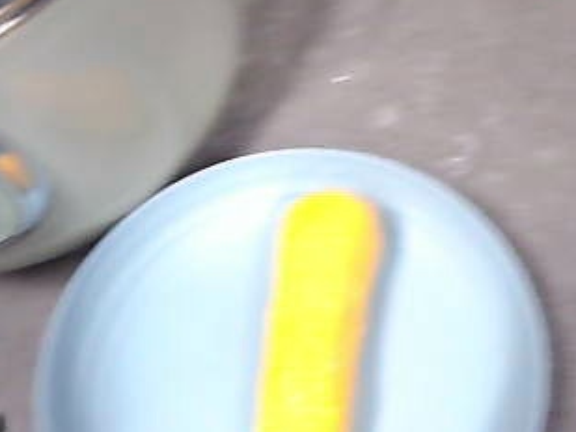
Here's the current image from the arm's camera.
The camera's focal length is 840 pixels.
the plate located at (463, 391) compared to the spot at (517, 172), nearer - The plate located at (463, 391)
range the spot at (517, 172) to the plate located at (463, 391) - 10.9 cm
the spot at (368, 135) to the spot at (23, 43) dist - 17.0 cm
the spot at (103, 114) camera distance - 33.5 cm
